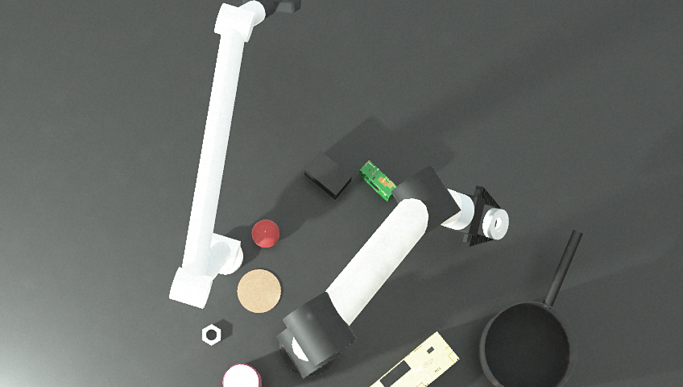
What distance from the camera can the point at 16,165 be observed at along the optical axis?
318.9cm

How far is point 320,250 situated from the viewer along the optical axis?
3180 mm

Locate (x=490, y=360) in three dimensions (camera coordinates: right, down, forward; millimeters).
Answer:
(321, 361, 3150)

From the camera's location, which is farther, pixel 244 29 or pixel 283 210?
pixel 283 210

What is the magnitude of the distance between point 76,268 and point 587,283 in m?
1.114

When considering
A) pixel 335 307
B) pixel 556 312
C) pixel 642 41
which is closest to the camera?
pixel 335 307

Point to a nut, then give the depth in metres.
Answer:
(206, 330), 3.127 metres

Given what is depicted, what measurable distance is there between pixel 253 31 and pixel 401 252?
742 mm

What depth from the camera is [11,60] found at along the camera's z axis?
10.573 ft

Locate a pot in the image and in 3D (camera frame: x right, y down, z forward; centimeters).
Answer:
[531, 339], at (41.3, 31.5, 316.0)

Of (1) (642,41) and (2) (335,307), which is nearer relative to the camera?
(2) (335,307)

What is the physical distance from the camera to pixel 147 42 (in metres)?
3.237

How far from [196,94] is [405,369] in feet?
2.492

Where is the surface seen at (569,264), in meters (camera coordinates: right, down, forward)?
(0.478, 0.148, 3.059)

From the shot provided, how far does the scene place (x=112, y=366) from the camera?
10.274 feet

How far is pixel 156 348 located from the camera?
10.300 ft

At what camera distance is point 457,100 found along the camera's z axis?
3236mm

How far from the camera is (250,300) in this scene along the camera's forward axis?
3.156m

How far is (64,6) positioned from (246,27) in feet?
2.260
